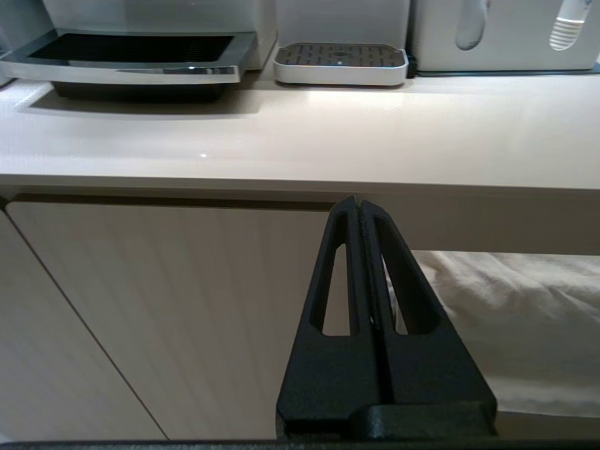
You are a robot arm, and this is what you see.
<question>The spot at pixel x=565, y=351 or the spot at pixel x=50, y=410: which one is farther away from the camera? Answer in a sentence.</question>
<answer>The spot at pixel x=50, y=410 is further away.</answer>
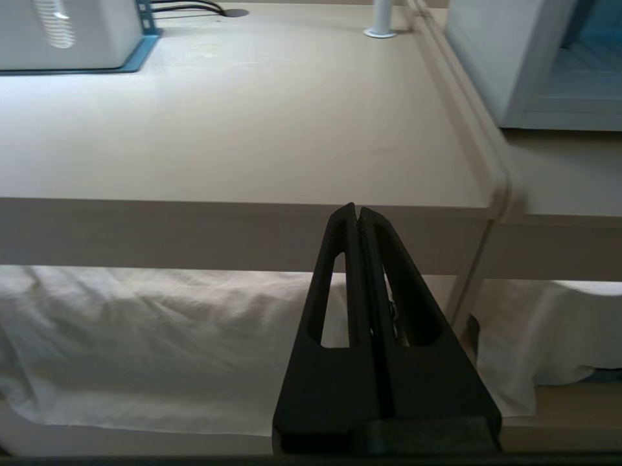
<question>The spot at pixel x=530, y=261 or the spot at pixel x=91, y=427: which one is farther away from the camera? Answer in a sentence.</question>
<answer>The spot at pixel x=91, y=427 is further away.</answer>
